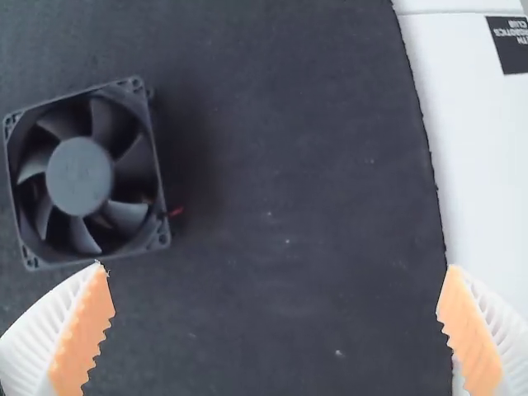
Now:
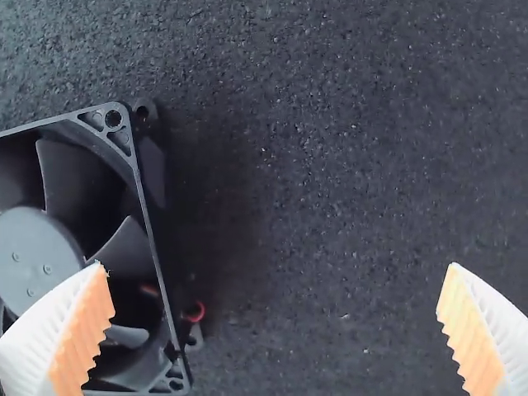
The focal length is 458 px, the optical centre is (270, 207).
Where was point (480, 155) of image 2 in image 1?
[346, 107]
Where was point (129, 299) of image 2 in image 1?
[137, 187]
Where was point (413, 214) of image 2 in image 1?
[305, 144]
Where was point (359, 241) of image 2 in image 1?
[273, 162]
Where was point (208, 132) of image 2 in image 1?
[183, 103]
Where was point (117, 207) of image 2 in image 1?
[134, 133]
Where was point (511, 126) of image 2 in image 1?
[366, 88]
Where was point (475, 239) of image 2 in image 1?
[351, 160]
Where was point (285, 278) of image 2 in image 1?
[229, 188]
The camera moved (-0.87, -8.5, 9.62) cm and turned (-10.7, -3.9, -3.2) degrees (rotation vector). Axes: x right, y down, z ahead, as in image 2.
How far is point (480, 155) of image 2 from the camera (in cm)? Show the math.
Same point in image 1: (346, 107)
Lens distortion: too large to triangulate
Estimated depth ≈ 14.6 cm
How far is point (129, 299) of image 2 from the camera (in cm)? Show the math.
Same point in image 1: (137, 187)
Lens distortion: too large to triangulate
Estimated depth ≈ 13.2 cm
